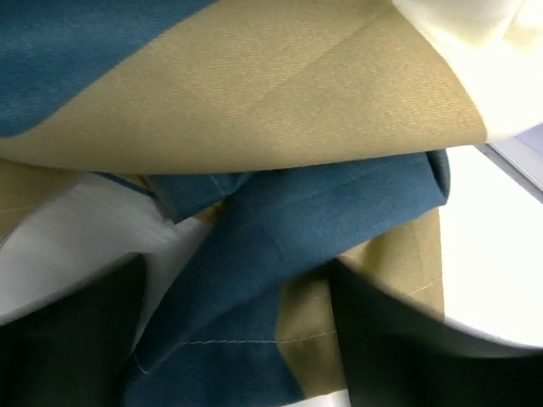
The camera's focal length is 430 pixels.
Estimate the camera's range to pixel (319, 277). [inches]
5.9
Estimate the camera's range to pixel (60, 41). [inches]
3.5
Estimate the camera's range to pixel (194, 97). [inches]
3.8
